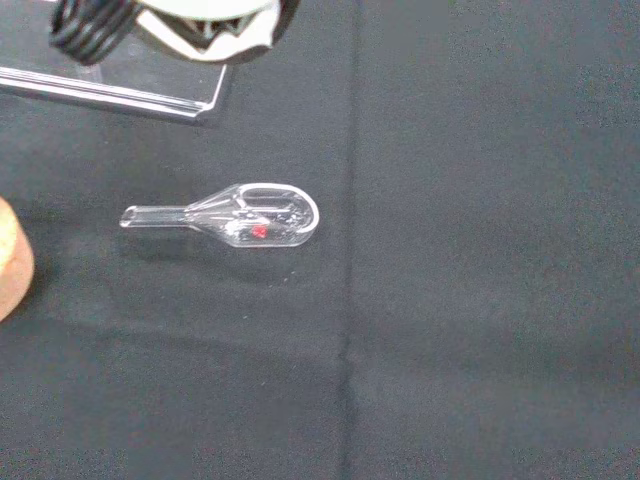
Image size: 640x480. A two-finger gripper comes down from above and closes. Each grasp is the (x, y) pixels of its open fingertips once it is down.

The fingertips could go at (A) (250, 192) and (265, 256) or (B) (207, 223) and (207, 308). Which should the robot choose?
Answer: A

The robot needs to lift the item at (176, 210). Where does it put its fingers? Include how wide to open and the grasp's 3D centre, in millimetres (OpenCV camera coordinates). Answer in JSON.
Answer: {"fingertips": [[205, 261], [212, 184]], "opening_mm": 54, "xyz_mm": [-64, -11, 343]}

